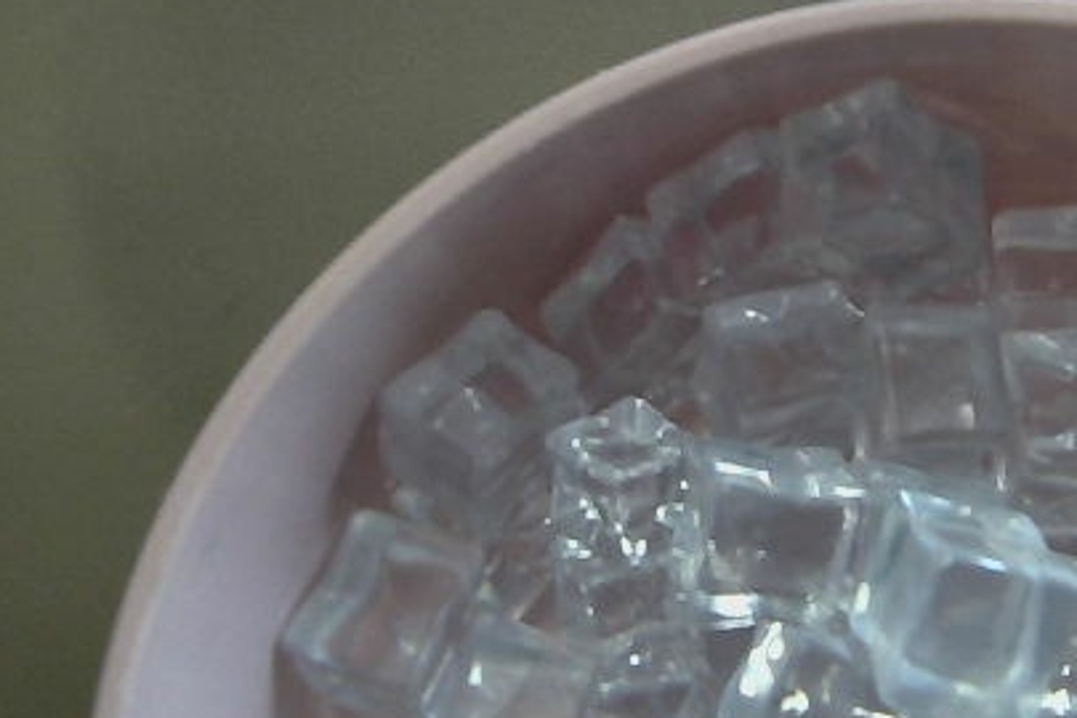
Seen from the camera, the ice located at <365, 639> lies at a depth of 18.4 centimetres.
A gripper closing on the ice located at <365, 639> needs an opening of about 2.1 centimetres.
